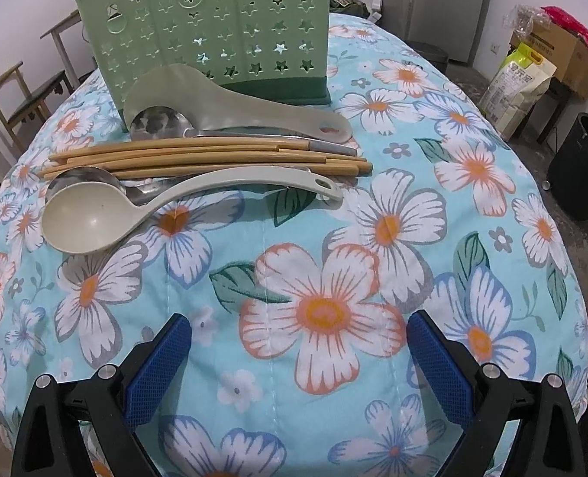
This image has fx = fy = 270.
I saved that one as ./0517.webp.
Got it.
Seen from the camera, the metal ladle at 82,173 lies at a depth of 135mm.
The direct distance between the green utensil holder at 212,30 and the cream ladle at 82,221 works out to 148mm.
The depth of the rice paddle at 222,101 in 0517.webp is 162mm.
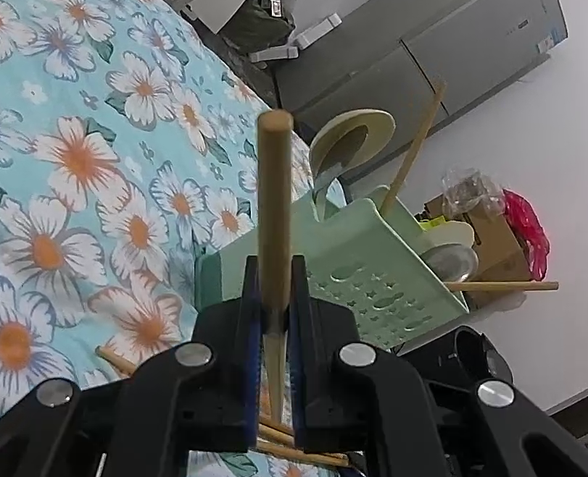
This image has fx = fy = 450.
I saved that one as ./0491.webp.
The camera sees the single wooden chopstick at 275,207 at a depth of 85mm.
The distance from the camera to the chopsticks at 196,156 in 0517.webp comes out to 147mm.
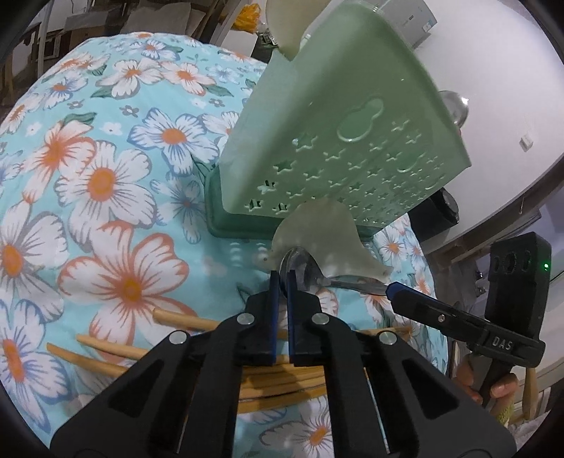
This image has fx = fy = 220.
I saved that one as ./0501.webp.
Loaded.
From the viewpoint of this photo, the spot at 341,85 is 62mm away.
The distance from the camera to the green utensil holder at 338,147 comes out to 92mm.
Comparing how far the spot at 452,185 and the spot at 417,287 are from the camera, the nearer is the spot at 417,287.
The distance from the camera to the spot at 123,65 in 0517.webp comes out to 141mm.
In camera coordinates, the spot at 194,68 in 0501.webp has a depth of 190mm.
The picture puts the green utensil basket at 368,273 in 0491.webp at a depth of 294mm.
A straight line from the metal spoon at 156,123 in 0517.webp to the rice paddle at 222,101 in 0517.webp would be 51mm long.
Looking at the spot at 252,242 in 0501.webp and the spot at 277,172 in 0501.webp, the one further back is the spot at 252,242 in 0501.webp.
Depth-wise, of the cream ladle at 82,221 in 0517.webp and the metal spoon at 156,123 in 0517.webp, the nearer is the cream ladle.
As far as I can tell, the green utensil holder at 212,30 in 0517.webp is 134mm from the camera.
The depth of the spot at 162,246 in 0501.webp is 102mm.
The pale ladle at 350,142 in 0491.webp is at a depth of 271mm.
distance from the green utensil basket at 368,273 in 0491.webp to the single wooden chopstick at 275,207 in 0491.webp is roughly 217mm
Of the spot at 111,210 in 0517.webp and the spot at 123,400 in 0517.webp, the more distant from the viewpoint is the spot at 111,210 in 0517.webp.
